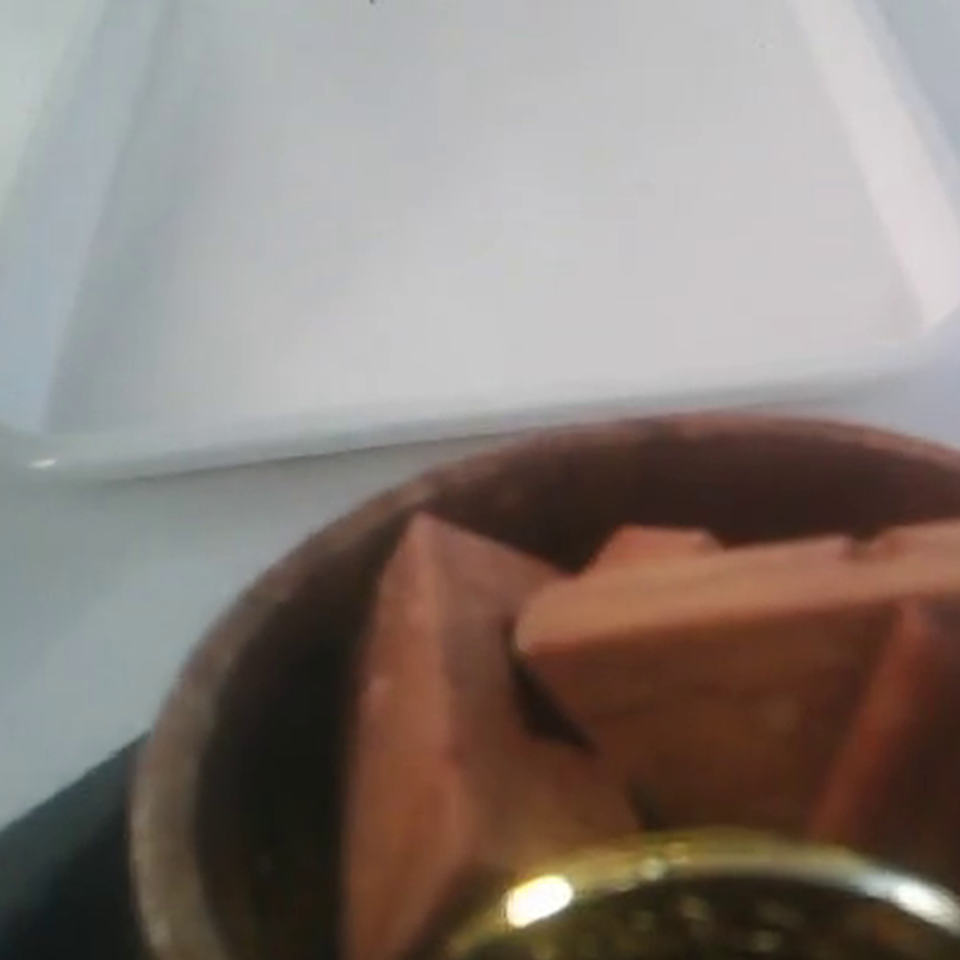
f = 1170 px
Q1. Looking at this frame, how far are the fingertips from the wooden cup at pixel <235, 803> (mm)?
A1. Approximately 55 mm

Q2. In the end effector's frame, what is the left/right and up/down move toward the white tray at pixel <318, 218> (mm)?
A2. Left 66 mm, then up 46 mm

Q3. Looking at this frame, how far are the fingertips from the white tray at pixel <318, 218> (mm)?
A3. Approximately 160 mm

